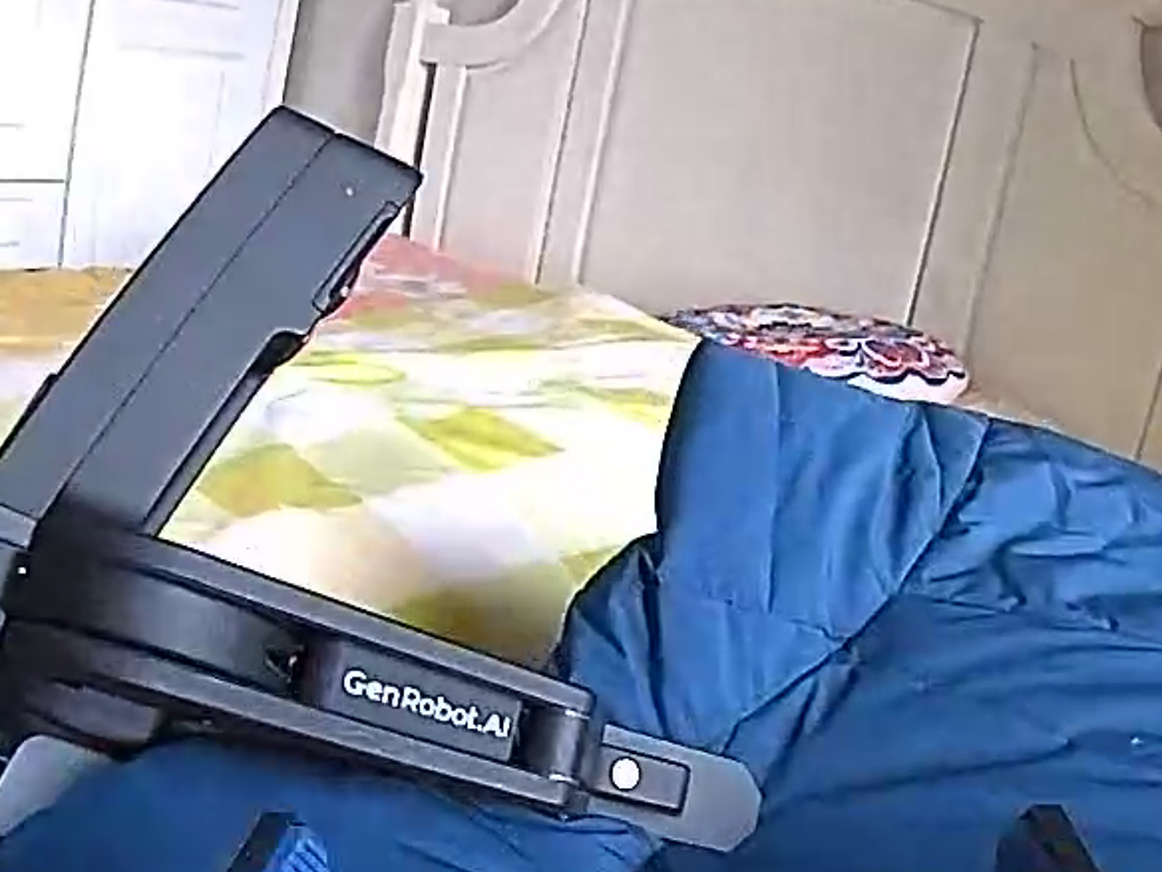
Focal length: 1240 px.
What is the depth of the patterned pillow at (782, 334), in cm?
136.7
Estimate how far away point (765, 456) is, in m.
0.289
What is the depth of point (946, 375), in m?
1.240
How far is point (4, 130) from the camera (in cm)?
190.1
